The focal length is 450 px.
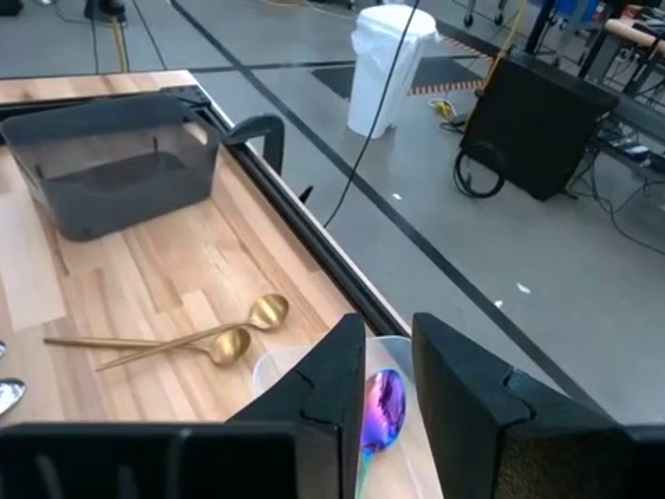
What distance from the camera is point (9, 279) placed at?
437 millimetres

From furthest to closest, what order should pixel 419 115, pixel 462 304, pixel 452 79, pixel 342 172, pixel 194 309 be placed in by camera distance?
pixel 452 79
pixel 419 115
pixel 342 172
pixel 462 304
pixel 194 309

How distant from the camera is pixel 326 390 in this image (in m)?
0.07

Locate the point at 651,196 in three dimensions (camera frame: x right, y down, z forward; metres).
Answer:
(1.940, -0.324, 2.633)

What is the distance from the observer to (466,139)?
2.42 metres

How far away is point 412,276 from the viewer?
1746 mm

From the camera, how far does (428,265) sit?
1.81 meters

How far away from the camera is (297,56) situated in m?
3.20

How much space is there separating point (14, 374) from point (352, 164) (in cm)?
201.2

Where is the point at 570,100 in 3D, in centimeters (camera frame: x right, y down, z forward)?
(108.5, -68.0, 200.0)

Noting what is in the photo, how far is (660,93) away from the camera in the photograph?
95.96 inches

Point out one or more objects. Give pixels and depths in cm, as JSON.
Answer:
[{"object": "iridescent purple spoon", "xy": [384, 402], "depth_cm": 36.1}]

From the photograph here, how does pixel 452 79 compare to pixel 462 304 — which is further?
pixel 452 79

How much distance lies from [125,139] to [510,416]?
0.63 meters

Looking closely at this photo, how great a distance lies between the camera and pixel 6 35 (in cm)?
265.9

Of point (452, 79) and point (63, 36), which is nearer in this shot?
point (63, 36)

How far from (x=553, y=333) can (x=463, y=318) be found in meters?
0.36

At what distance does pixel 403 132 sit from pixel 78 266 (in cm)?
238.0
